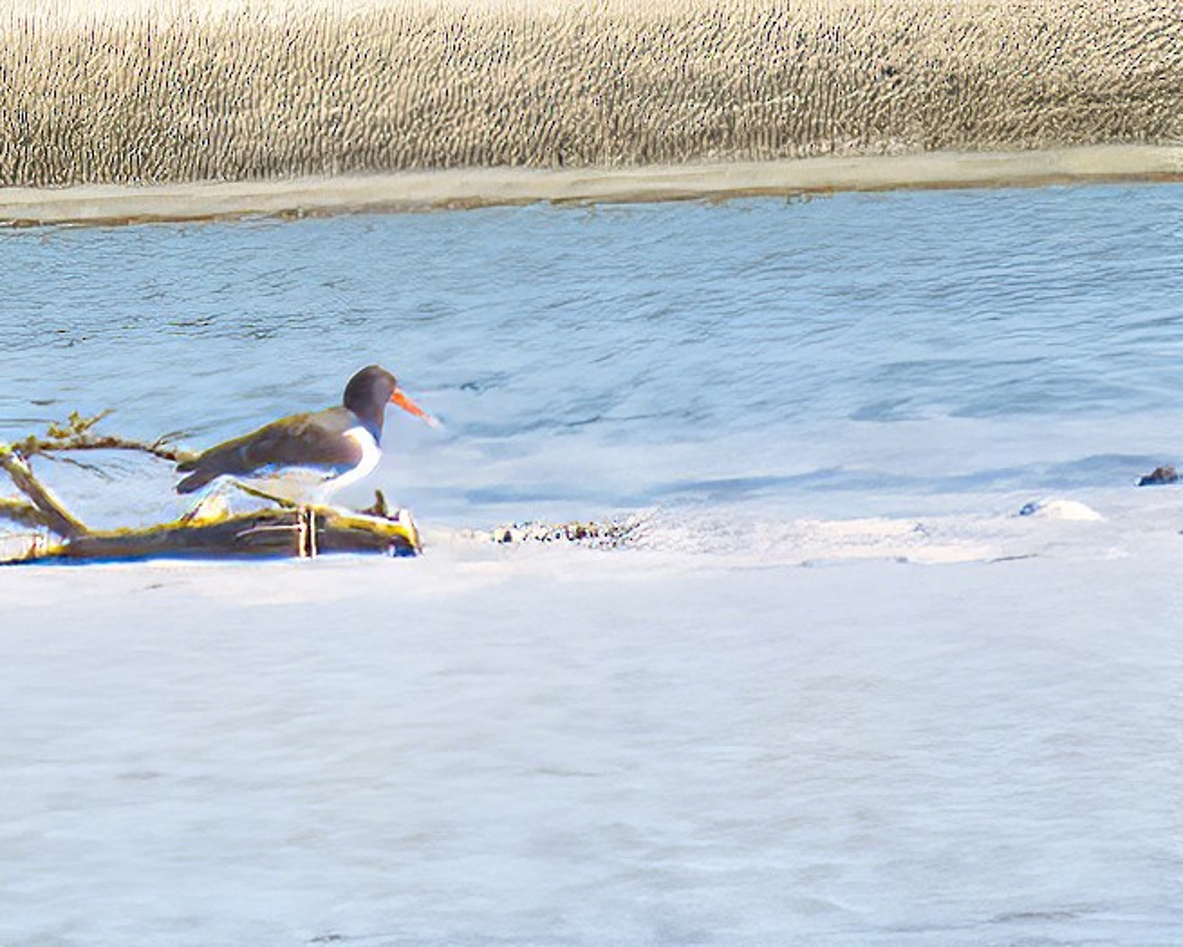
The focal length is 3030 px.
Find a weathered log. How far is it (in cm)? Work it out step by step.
Pixel: (246, 539)
Edges: (18, 561), (416, 528)
Apparent size = √((416 − 18)² + (561 − 528)²) = 399 px
True size ≈ 64.0 cm
Distance from the camera = focal length × true size ÷ apparent size = 3030 × 64.0 ÷ 399 = 486.0 cm
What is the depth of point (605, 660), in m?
4.311
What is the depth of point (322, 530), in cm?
486.1
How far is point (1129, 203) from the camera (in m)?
6.330
